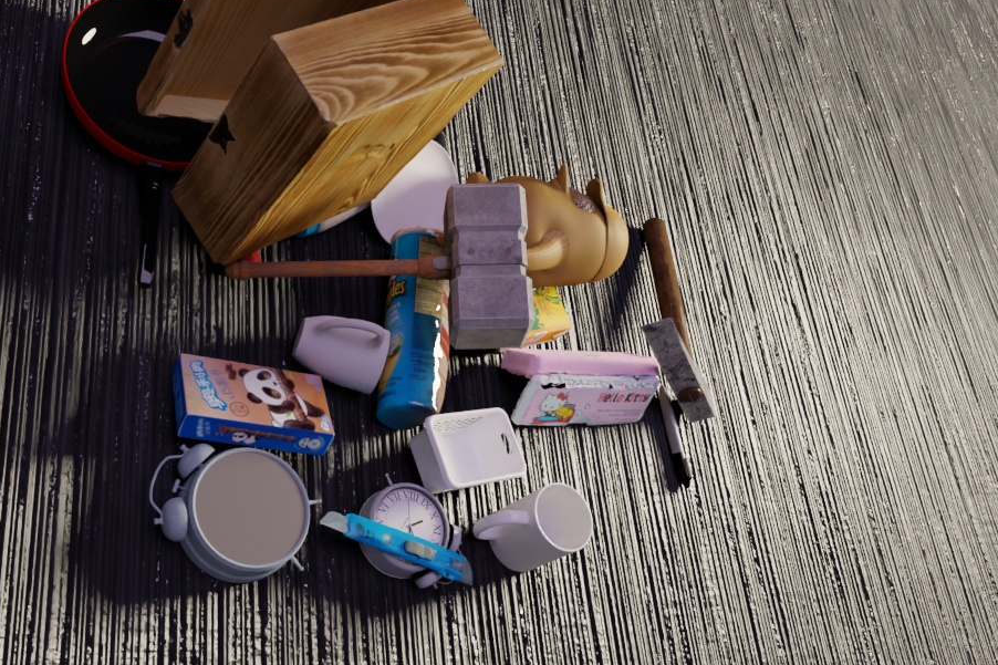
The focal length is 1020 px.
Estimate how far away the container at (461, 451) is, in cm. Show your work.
Edge pixels: (414, 460), (518, 439)
Actual span across the view ≈ 11.4 cm
Span in the image = √((518 - 414)² + (460 - 439)²) = 106 px
Depth = focal length × actual span / span in the image = 1020 × 11.4 / 106 = 109.7 cm
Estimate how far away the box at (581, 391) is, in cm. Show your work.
Edge pixels: (500, 366), (659, 366)
Actual span across the view ≈ 19.1 cm
Span in the image = 659 - 500 = 159 px
Depth = focal length × actual span / span in the image = 1020 × 19.1 / 159 = 122.5 cm
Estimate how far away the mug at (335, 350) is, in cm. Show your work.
Edge pixels: (297, 334), (385, 362)
Actual span across the view ≈ 9.7 cm
Span in the image = √((385 - 297)² + (362 - 334)²) = 92 px
Depth = focal length × actual span / span in the image = 1020 × 9.7 / 92 = 107.5 cm
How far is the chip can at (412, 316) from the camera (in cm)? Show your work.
Edge pixels: (427, 229), (408, 428)
Actual span across the view ≈ 22.4 cm
Span in the image = √((427 - 408)² + (428 - 229)²) = 200 px
Depth = focal length × actual span / span in the image = 1020 × 22.4 / 200 = 114.2 cm
